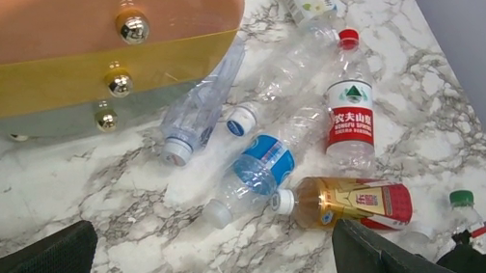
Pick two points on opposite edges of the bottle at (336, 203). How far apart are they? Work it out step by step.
Physical size: about 18.4 cm
Endpoints: (270, 203), (411, 203)
Apparent size = 411 - 270 = 141 px
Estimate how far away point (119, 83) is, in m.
0.34
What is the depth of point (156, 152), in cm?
49.2
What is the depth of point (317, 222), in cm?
49.9
